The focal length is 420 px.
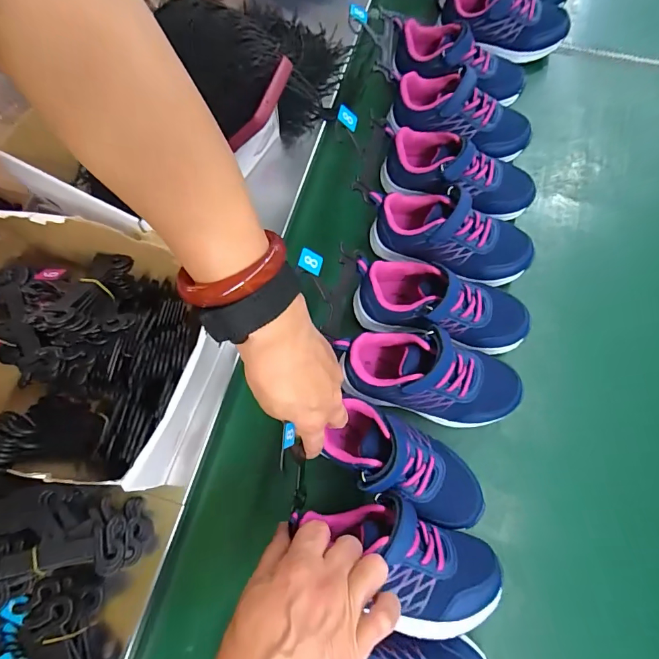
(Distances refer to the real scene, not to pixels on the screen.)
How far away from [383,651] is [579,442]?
302mm

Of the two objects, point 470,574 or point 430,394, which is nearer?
point 470,574

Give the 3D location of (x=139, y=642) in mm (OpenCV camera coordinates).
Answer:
(-159, 261, 349)

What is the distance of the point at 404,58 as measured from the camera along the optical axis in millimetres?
512

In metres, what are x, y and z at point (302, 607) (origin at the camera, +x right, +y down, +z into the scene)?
(-0.016, 0.169, 0.254)

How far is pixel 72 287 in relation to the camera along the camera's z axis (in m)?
0.357

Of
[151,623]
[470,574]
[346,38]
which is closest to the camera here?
[470,574]

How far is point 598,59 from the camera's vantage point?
0.578 metres

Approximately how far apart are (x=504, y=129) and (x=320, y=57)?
0.837ft

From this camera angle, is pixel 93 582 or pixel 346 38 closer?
pixel 93 582

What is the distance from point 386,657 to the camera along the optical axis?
0.999 ft

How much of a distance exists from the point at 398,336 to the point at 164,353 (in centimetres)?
20.4

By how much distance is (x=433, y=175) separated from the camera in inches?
17.82

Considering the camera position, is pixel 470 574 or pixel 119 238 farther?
pixel 119 238

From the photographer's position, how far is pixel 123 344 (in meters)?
0.350

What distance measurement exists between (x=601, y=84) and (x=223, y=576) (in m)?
0.743

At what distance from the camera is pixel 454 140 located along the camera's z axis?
1.489ft

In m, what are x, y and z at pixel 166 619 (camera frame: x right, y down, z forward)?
(-0.139, 0.248, 0.357)

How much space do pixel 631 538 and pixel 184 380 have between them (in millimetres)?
466

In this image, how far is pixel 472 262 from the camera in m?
0.436

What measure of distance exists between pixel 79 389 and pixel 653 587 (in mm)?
578

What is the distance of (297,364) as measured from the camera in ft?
0.919

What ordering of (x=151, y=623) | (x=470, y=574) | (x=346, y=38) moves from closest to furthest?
(x=470, y=574) → (x=151, y=623) → (x=346, y=38)
